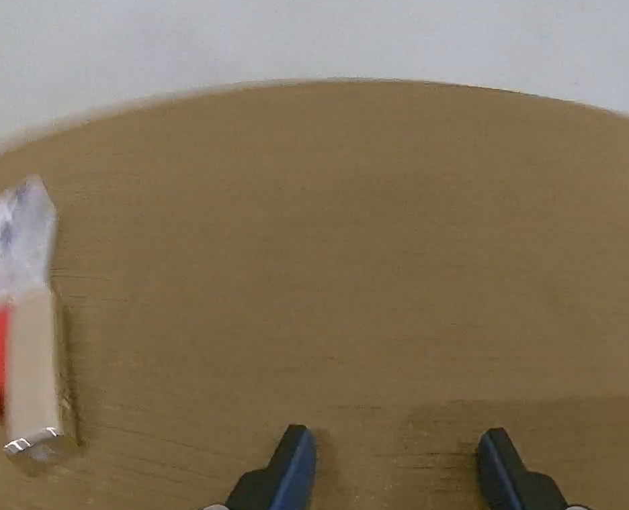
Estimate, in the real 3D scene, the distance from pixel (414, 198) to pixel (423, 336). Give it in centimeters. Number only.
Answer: 9.9
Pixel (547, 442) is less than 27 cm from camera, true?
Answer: Yes
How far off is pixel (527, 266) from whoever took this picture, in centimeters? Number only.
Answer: 19.6
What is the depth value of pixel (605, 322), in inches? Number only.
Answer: 6.5
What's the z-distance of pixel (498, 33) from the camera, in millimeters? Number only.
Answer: 370
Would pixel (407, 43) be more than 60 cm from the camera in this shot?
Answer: No
